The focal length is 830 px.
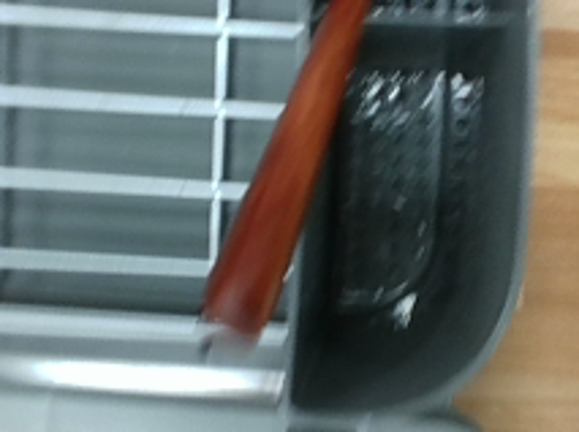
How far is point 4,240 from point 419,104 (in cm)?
16.8

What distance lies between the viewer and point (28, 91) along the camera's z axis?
31.9 cm

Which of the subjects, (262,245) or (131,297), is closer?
(262,245)

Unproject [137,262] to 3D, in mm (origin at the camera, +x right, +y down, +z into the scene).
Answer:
(-59, 18, 321)

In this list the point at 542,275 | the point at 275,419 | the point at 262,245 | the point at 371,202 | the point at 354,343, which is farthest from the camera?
the point at 542,275

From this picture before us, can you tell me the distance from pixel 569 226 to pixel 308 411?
0.615ft

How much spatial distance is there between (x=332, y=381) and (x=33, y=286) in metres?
0.145

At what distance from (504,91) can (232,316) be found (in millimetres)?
115

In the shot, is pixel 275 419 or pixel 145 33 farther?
pixel 145 33

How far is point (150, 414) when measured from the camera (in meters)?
0.243

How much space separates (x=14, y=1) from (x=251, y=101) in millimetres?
99

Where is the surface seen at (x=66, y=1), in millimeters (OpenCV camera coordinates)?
(-85, -82, 314)

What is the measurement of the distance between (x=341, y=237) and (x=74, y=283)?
105mm

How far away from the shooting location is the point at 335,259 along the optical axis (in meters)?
0.306

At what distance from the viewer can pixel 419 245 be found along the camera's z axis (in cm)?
30.3

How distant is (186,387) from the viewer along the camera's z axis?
0.794 feet

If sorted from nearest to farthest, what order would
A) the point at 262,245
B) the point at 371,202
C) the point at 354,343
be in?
the point at 262,245, the point at 354,343, the point at 371,202

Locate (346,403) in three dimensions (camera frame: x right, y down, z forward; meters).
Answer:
(0.014, 0.047, 0.214)

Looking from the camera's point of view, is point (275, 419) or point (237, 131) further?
point (237, 131)

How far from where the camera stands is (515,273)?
0.199 metres

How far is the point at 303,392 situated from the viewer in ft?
0.720

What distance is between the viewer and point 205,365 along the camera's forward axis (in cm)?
24.7

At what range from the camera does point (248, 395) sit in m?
0.241
